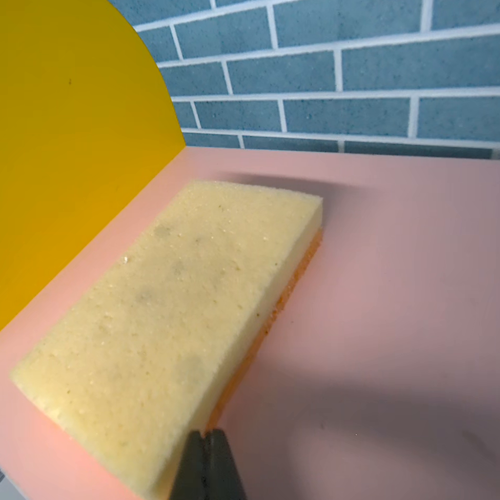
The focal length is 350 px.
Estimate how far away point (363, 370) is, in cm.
11.3
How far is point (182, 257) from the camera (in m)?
0.14
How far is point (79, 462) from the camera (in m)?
0.12
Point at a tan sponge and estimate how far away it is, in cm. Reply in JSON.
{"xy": [168, 308], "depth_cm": 12.6}
